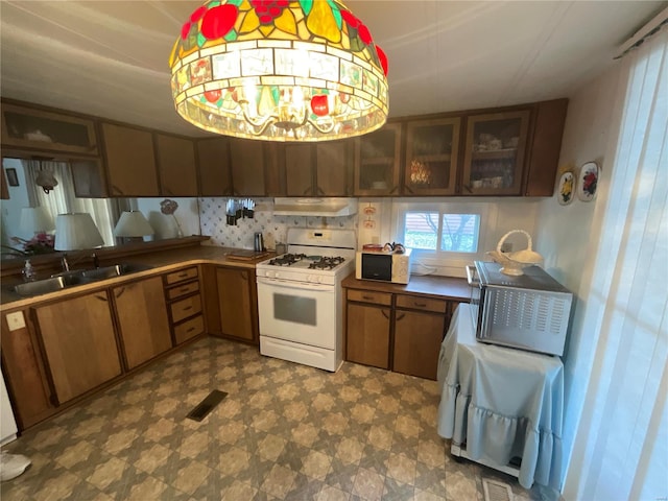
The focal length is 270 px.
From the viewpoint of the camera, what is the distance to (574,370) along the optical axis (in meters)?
1.41

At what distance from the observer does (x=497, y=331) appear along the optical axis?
151 cm

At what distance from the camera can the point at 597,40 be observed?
115cm

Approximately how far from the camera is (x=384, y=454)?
67.9 inches

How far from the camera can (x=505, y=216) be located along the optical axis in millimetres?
2393

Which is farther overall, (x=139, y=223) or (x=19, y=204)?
(x=139, y=223)

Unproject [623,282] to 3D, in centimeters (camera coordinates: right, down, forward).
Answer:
(113, 12, 105)

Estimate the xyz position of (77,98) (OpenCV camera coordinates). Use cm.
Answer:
(-178, -106, 187)

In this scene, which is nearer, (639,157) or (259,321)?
(639,157)

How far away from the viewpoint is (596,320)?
4.05ft

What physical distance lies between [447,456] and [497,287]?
44.9 inches

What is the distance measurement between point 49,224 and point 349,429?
3106 mm

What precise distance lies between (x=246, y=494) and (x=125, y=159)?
2.82 m

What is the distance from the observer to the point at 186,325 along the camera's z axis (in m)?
2.86

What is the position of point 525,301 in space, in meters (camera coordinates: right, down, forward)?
(1.04, 0.27, 1.46)

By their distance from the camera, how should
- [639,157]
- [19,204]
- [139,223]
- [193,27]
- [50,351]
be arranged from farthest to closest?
[139,223] > [19,204] > [50,351] > [639,157] > [193,27]

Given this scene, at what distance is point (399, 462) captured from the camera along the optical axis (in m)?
1.67

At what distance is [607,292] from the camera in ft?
3.76

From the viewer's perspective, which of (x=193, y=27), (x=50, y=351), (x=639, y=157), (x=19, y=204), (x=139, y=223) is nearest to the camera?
(x=193, y=27)

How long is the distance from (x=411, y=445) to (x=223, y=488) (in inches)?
46.2

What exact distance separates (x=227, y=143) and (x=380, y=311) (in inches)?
93.6

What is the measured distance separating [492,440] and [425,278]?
1.36 m

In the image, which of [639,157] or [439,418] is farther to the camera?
[439,418]
